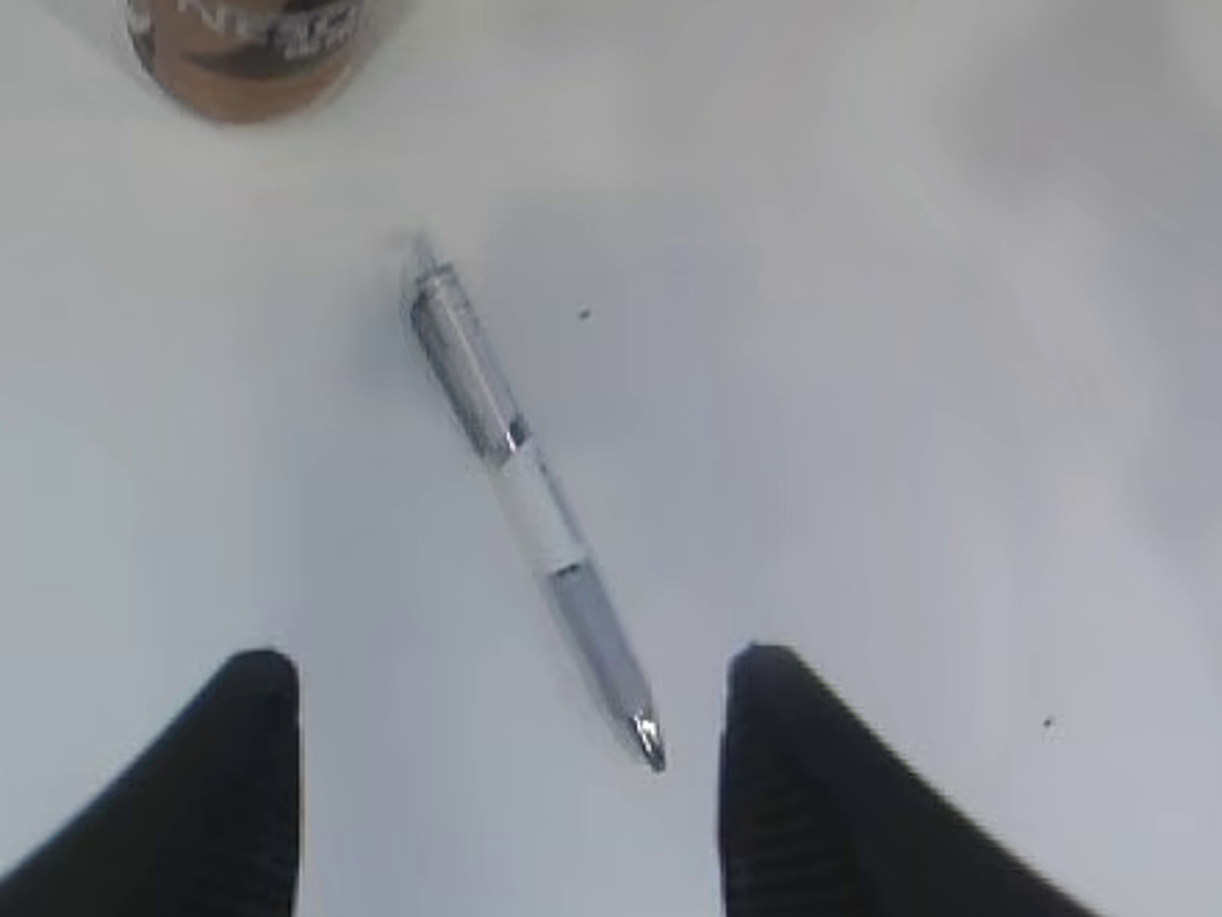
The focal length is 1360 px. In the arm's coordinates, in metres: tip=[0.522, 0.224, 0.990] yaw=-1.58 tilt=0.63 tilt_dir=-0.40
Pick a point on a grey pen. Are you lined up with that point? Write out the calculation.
Grey pen: pixel (441, 314)
Going straight down, the gripper lands at: (259, 703)
Error right in the image ≈ 0.041 m
Error up in the image ≈ 0.095 m
Image right, in the arm's axes = (cos(yaw), sin(yaw)) = (cos(-1.58), sin(-1.58)) = (-0.009, -1.000)
Image up, in the arm's axes = (-sin(yaw), cos(yaw)) = (1.000, -0.009)
Move = error right × image right + error up × image up = 0.041 × (-0.009, -1.000) + 0.095 × (1.000, -0.009) = (0.095, -0.042) m
Target = tip + move = (0.522, 0.224) + (0.095, -0.042) = (0.617, 0.182) m
Distance to move = √(0.095² + (-0.042)²) = 0.104 m
Lined up (within 0.02 m)? 0.104 ≥ 0.02, so no
